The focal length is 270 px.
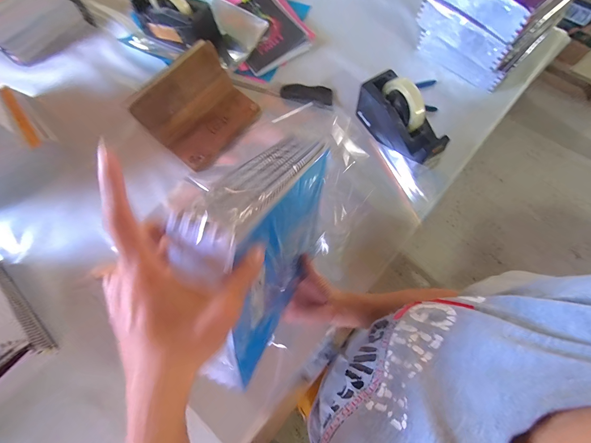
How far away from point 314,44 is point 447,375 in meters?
0.72

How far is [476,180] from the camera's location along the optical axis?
133.0cm

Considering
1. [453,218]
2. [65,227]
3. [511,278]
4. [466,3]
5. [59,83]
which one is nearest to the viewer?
[511,278]

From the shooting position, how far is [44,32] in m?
0.69

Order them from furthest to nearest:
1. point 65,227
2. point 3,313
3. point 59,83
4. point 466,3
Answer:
point 59,83
point 65,227
point 466,3
point 3,313

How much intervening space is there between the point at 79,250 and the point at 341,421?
601 mm

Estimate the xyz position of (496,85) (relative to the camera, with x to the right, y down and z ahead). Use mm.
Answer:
(435, -294, 576)

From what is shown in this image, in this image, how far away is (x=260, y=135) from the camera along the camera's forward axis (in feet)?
1.97

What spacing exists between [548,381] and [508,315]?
0.250 feet

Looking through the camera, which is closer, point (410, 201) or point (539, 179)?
point (410, 201)

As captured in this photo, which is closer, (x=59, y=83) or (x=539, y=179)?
(x=59, y=83)

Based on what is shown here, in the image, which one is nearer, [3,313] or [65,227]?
[3,313]

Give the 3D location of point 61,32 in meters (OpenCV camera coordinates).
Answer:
(-0.589, -0.477, 0.709)

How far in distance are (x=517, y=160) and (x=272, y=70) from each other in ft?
4.52

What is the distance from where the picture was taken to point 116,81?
709 millimetres

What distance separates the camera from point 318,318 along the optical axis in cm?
42.3

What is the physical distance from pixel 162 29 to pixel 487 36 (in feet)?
2.36

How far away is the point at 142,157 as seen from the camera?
627 millimetres

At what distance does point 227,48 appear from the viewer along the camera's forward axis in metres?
0.69

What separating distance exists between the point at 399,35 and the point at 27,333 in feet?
3.18

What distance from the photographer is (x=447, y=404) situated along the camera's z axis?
0.644 ft

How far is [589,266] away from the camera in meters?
1.17

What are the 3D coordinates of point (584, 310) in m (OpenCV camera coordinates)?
(0.195, 0.060, 0.179)
